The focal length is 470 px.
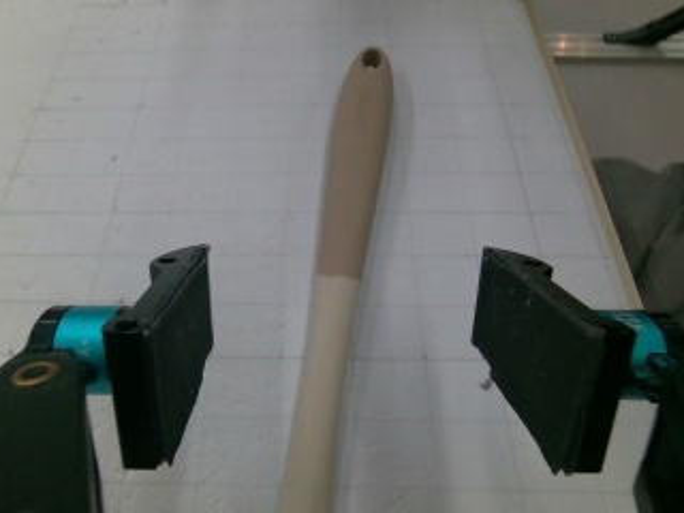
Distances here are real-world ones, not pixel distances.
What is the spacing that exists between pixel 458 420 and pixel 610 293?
2.93 inches

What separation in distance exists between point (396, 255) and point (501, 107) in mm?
93

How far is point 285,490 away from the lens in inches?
5.39

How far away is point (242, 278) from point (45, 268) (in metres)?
0.076

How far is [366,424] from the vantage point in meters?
0.148

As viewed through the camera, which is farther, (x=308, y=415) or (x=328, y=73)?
(x=328, y=73)

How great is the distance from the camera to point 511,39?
24.0 centimetres

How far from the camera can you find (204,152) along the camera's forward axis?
0.196 meters

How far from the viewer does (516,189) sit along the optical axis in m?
0.195

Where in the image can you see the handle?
[349,214]

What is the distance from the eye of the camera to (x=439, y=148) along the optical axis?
0.666 ft

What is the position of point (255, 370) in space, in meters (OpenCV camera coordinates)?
(-0.029, 0.038, 0.153)

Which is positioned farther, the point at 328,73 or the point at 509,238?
the point at 328,73

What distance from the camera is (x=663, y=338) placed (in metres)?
0.083

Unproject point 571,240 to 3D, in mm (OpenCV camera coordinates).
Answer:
(87, -6, 184)

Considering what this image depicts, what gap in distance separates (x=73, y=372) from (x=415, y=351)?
0.115m

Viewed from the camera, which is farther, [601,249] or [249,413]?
[601,249]

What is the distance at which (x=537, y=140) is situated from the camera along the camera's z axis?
208 millimetres
